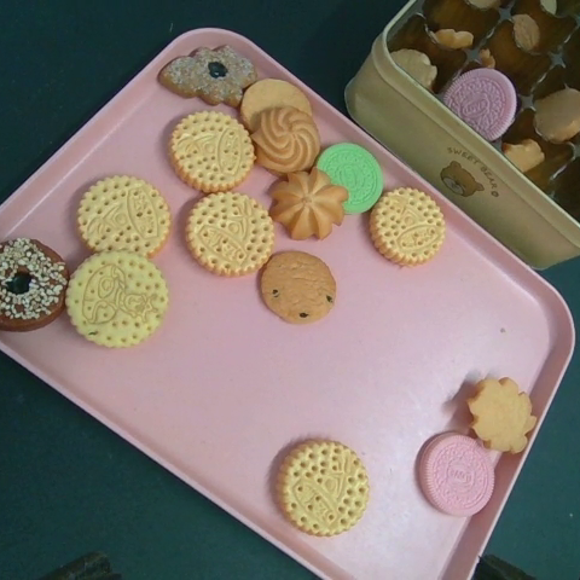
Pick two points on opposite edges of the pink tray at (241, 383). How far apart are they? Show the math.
Real size ≈ 30.7 cm
Opposite edges: (60, 149), (516, 475)
Apparent size = √((516 − 60)² + (475 − 149)²) = 561 px
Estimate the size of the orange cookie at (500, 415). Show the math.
Real size ≈ 4.1 cm
Opposite edges: (486, 444), (516, 384)
Apparent size = √((516 − 486)² + (444 − 384)²) = 67 px
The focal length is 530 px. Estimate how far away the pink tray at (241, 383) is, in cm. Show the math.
Depth = focal length × real size / apparent size = 530 × 30.7 / 561 = 29.0 cm
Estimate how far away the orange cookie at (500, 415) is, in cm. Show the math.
Depth = focal length × real size / apparent size = 530 × 4.1 / 67 = 32.4 cm
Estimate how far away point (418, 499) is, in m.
0.291
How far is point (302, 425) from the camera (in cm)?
28.1
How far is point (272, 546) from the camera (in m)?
0.265
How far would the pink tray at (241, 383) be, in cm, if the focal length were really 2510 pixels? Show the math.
Depth = focal length × real size / apparent size = 2510 × 30.7 / 561 = 137.4 cm
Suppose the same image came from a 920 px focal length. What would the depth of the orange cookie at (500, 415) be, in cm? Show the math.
Depth = focal length × real size / apparent size = 920 × 4.1 / 67 = 56.3 cm
